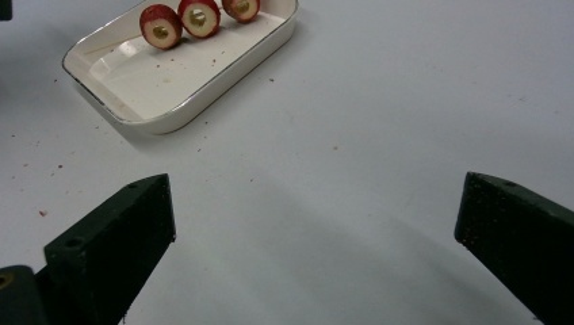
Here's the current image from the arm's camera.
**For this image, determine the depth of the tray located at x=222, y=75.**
About 17.8 cm

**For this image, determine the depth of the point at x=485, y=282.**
About 10.5 cm

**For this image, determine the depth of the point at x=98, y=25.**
About 29.8 cm

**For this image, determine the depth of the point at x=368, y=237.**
About 12.2 cm

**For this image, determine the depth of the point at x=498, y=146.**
About 13.4 cm

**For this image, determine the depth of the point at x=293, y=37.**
About 21.6 cm

